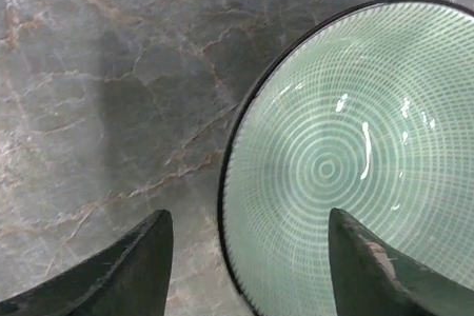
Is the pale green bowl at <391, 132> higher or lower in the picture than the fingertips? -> higher
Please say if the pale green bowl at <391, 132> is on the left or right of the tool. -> right
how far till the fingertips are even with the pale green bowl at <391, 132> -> ~39mm
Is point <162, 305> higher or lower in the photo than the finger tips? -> lower
